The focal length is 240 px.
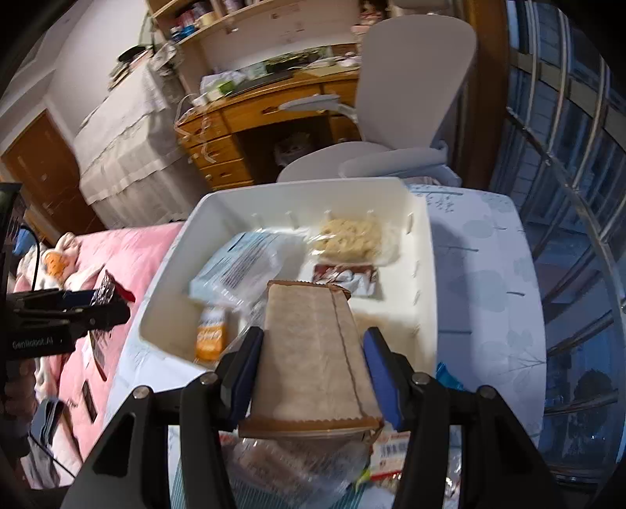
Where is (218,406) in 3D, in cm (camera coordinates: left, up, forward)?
(3.2, -4.7, 6.8)

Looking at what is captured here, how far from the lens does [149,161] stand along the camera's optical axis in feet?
3.489

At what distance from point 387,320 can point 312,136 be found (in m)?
1.440

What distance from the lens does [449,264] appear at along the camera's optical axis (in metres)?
0.274

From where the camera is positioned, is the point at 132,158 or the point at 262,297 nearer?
the point at 262,297

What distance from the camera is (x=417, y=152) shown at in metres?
0.392

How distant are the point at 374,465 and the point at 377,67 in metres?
0.888

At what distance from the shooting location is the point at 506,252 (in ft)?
0.843

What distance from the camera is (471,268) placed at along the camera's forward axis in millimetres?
262

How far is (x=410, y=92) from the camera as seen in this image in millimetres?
457

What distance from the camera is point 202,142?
103.2 cm

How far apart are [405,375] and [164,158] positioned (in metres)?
1.499

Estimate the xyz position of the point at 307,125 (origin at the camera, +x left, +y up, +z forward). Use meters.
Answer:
(0.039, 0.908, 1.318)

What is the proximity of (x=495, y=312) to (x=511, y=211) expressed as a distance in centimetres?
19.5

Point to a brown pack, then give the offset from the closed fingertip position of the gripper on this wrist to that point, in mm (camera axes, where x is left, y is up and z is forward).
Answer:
[313, 352], offset (1, -4, -18)

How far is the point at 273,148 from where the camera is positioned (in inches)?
53.70

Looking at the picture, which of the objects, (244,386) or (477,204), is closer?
(244,386)

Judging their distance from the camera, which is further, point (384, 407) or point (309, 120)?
point (309, 120)
